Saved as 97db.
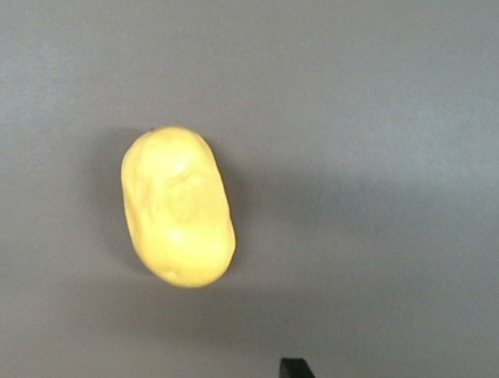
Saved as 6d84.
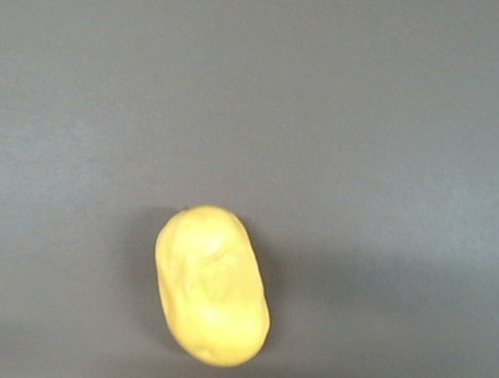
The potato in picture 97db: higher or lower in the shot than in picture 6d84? higher
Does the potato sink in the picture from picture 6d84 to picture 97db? no
